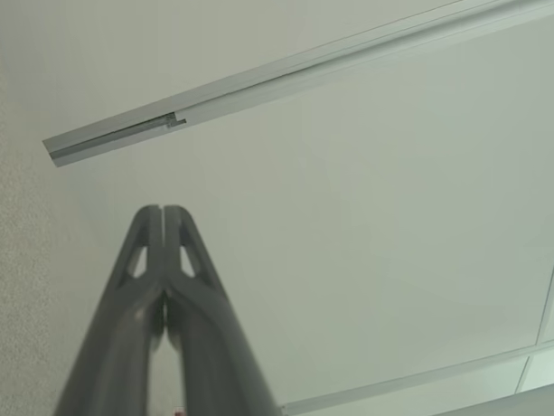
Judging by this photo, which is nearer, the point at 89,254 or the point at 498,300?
the point at 89,254

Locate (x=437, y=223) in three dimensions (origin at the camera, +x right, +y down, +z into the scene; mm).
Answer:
(337, 33, 1052)

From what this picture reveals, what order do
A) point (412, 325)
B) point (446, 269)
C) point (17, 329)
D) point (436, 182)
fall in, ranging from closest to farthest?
point (17, 329) < point (436, 182) < point (446, 269) < point (412, 325)

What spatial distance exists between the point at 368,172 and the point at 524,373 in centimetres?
90.8

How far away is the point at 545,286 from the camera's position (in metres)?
1.255

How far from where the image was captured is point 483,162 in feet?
3.230

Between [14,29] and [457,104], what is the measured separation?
30.77 inches

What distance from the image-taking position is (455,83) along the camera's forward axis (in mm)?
866

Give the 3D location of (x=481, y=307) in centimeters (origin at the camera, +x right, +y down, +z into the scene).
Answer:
(50.4, 25.2, 126.1)

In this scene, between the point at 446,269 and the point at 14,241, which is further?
the point at 446,269

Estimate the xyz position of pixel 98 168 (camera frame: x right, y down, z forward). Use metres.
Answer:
(-0.322, -0.071, 0.761)

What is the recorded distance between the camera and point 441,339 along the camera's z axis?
1.307 m

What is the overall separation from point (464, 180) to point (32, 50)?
2.832ft

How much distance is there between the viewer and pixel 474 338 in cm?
133.4

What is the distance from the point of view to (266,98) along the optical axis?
30.87 inches

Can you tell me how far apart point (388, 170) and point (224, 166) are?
12.89 inches

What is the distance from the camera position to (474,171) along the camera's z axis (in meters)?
0.993

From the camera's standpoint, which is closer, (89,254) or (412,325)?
(89,254)

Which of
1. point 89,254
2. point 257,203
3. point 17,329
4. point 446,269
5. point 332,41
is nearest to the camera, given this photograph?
point 17,329

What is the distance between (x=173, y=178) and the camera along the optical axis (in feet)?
2.680

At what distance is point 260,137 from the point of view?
2.689ft

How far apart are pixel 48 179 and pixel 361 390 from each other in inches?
47.09

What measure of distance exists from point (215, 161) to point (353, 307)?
1.811ft
